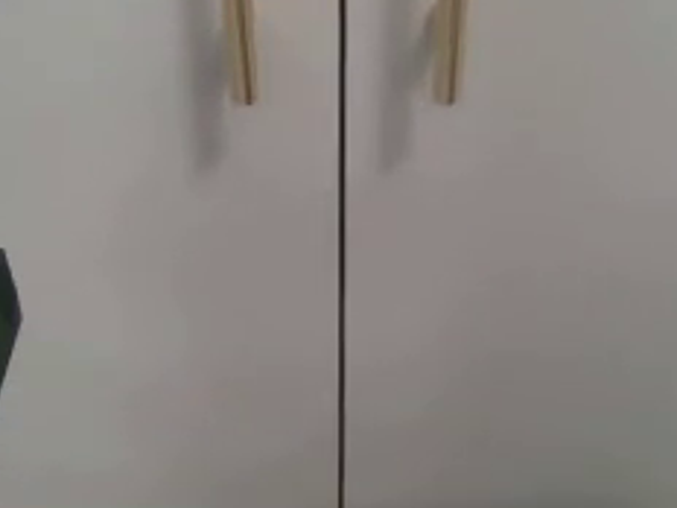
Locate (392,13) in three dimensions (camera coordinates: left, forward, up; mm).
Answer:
(-21, 387, 94)

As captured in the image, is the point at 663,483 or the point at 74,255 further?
the point at 663,483

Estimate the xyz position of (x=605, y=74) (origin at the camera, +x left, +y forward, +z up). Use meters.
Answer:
(-0.110, 0.408, 0.074)

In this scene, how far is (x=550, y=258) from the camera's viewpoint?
466mm

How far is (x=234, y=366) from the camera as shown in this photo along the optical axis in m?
0.502

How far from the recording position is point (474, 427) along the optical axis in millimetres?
538

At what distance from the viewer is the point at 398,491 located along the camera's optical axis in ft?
1.874

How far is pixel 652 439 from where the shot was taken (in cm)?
55.0

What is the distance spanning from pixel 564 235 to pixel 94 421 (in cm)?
27.2

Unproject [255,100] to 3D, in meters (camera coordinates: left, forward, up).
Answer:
(0.036, 0.408, 0.064)

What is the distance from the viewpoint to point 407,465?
0.558 metres

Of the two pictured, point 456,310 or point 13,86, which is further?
point 456,310

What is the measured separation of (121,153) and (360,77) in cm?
10.9

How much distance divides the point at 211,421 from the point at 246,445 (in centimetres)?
2.8

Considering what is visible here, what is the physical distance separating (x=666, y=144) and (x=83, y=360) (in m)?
0.304

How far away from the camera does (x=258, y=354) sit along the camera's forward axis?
1.633ft

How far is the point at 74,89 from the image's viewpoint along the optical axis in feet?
1.312

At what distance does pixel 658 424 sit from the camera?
0.543 m

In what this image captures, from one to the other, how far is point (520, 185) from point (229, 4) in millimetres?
159

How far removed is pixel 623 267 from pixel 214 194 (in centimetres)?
20.1
